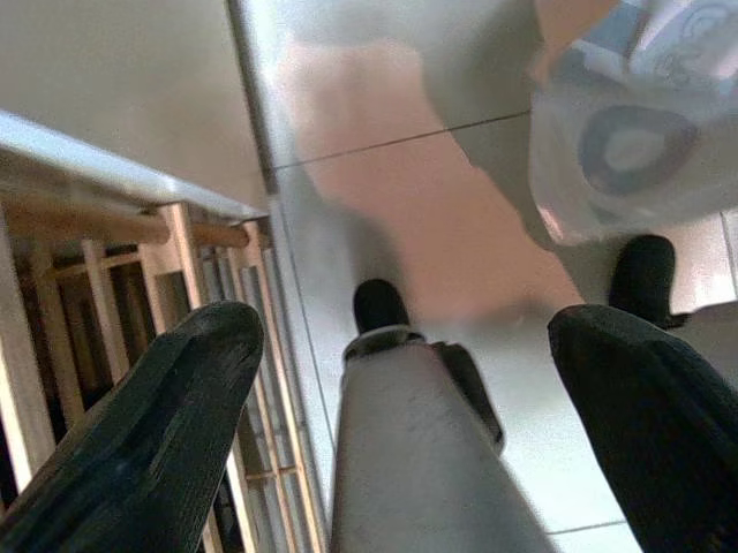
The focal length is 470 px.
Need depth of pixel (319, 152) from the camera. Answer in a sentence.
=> From the lens, pixel (319, 152) is about 635mm away.
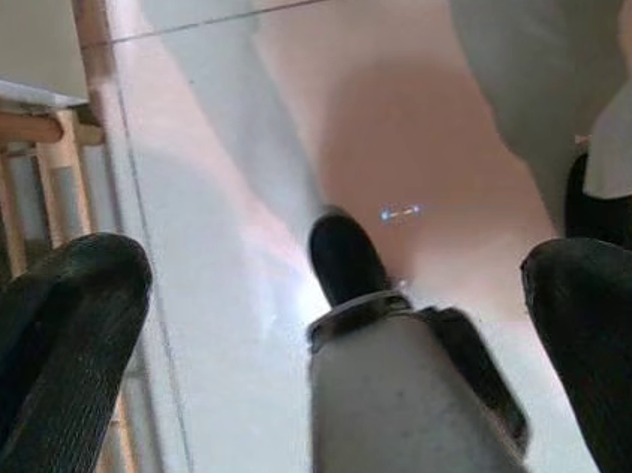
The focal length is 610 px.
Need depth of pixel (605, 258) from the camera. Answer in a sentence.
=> From the lens, pixel (605, 258) is about 89mm away.
